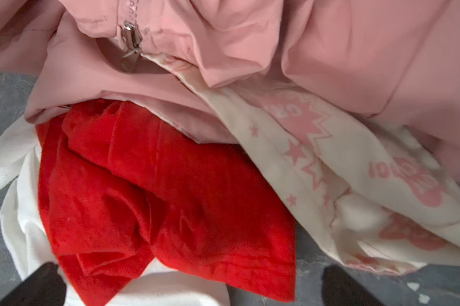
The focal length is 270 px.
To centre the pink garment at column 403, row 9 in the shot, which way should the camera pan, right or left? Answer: Right
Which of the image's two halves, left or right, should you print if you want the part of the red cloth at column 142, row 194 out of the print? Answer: Right
